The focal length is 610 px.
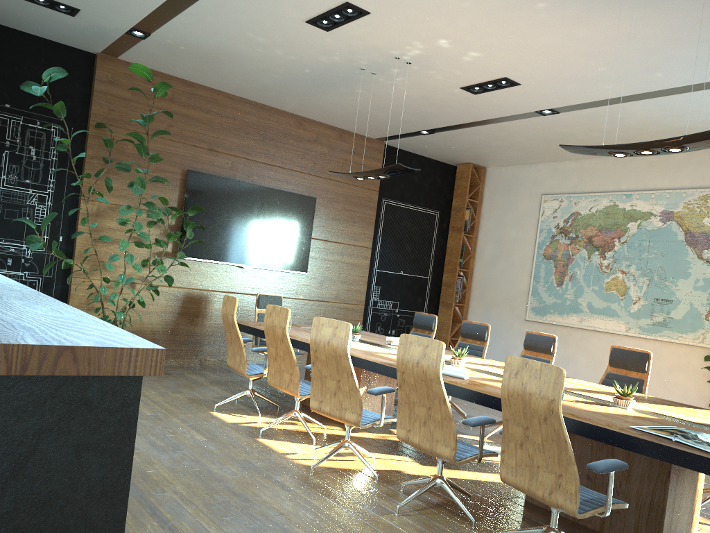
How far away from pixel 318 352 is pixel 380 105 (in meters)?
4.56

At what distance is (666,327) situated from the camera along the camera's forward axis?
824 cm

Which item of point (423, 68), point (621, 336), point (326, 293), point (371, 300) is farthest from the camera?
point (371, 300)

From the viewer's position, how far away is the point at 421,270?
10.9 meters

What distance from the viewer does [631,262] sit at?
8704 millimetres

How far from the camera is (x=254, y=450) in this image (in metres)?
4.83

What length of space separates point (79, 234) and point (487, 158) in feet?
21.3

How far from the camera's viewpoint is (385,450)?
530 cm

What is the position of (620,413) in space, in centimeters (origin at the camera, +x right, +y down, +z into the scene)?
(166, 74, 384)

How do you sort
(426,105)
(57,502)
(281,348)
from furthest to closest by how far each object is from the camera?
(426,105), (281,348), (57,502)

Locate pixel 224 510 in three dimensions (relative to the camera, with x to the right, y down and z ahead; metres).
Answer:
(-0.76, 1.25, 3.57)

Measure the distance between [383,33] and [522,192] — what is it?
5345 millimetres

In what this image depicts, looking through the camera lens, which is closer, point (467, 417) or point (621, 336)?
point (467, 417)

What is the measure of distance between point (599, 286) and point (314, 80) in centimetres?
507

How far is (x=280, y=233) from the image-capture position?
29.2 ft

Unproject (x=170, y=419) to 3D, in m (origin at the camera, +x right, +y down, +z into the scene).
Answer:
(-1.63, 1.10, 5.43)

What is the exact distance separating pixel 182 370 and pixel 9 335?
700cm

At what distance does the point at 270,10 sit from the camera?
5.49 meters

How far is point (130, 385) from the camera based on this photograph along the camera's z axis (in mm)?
1220

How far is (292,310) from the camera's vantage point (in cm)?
922

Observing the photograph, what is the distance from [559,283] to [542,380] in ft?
22.6

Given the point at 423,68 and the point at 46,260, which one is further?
the point at 46,260

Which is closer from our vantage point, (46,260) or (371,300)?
(46,260)
